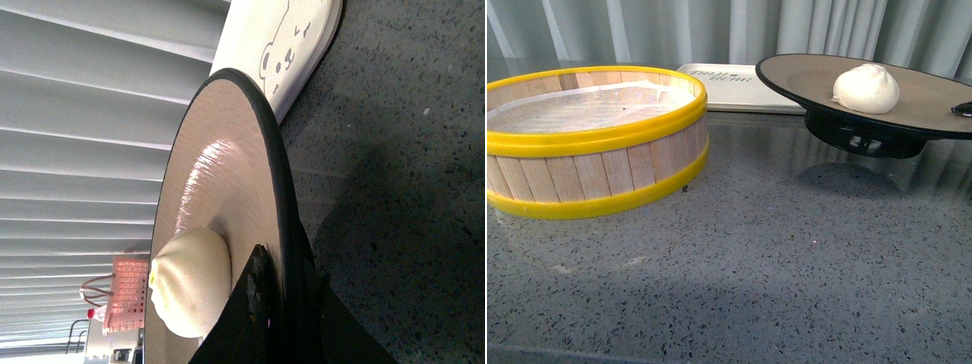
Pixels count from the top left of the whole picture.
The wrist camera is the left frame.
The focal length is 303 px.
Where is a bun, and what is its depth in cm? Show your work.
Location: (193, 280)
Edge pixels: (190, 230), (190, 338)
Apparent size = 338 - 230 = 108 px
Actual size ≈ 5.6 cm
Depth = focal length · actual size / apparent size = 303 · 5.6 / 108 = 15.7 cm
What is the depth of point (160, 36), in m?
0.49
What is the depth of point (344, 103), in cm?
17.6
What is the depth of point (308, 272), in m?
0.08
